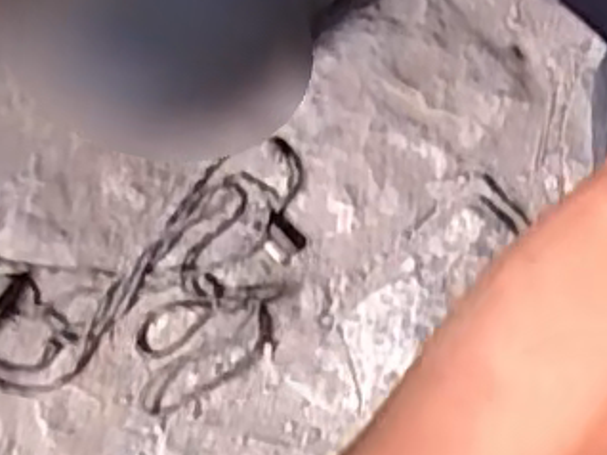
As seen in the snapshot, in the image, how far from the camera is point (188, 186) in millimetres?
722

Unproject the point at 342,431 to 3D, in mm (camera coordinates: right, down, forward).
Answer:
(23, 120, 681)

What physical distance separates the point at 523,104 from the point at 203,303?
23.5 centimetres

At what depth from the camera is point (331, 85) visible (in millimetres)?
708

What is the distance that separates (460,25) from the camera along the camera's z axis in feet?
2.38

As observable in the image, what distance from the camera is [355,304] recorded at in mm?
696

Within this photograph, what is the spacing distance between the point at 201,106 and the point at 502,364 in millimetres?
428

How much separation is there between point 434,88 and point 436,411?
41.1cm

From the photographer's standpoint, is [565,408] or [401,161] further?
[401,161]

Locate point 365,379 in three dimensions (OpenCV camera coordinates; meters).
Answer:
(0.037, 0.091, 0.684)

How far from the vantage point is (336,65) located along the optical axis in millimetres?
710

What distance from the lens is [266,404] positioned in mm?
688

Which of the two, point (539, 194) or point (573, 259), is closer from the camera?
point (573, 259)

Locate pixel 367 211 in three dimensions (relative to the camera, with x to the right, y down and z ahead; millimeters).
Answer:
(39, -10, 697)

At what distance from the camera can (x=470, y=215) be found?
686 millimetres

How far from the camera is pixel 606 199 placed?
33.3cm

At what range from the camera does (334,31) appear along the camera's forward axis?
0.72 metres

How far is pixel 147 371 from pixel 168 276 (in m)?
0.06

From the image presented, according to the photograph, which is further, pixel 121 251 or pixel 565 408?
pixel 121 251

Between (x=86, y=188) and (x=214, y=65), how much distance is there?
0.11 meters

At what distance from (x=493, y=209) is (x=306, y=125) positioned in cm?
12.7
